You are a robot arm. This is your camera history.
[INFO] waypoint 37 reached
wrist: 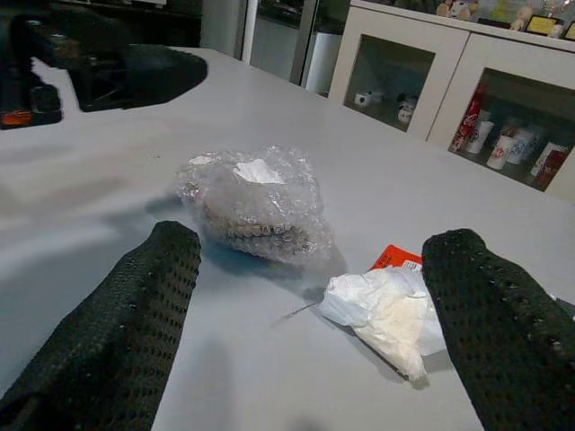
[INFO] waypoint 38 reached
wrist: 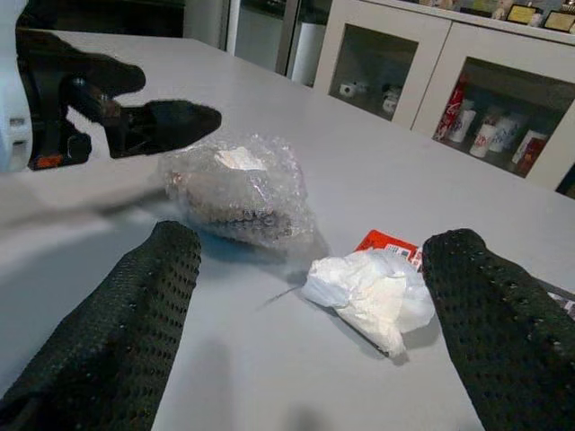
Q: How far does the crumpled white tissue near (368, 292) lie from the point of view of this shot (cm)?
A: 20.2cm.
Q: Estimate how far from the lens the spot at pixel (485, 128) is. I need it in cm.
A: 87.4cm.
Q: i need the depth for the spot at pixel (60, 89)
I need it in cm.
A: 16.9cm.
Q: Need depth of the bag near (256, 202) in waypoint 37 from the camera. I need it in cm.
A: 23.4cm.
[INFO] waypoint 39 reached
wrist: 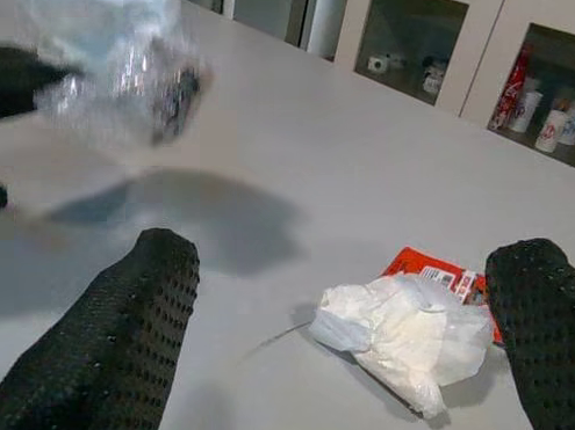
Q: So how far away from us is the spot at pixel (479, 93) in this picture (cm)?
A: 89.8cm.
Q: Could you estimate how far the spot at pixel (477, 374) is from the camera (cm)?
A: 21.3cm.
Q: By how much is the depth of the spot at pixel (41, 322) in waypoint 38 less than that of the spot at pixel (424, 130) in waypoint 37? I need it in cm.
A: 76.1cm.
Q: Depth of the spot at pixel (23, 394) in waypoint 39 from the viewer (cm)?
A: 5.7cm.
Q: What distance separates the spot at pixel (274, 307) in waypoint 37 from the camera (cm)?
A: 21.5cm.
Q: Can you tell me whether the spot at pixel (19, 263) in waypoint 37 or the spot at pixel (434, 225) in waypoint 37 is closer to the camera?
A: The spot at pixel (19, 263) in waypoint 37.
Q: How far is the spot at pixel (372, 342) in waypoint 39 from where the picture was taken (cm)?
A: 19.6cm.
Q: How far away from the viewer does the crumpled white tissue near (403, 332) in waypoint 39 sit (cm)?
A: 19.5cm.
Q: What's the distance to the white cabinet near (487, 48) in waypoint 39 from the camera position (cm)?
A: 86.7cm.
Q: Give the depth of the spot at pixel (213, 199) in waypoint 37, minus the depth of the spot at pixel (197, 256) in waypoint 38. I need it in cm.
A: 13.8cm.
